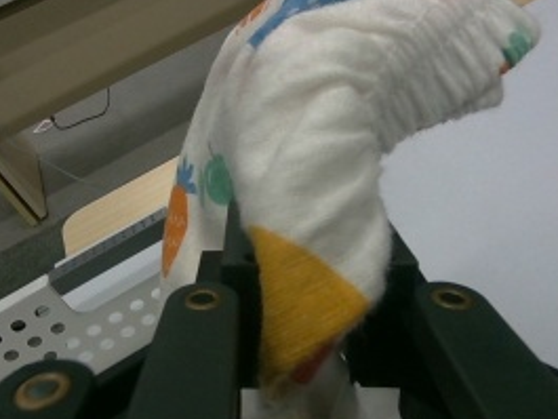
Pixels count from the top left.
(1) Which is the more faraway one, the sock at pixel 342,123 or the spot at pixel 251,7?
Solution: the spot at pixel 251,7
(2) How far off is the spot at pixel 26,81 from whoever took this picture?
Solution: 1.554 metres
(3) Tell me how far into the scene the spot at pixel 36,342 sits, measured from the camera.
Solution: 0.266 metres
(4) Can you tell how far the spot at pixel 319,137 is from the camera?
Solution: 0.074 metres
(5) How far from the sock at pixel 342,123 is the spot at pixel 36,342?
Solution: 0.262 metres
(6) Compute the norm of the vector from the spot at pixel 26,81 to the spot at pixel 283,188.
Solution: 1.784 metres
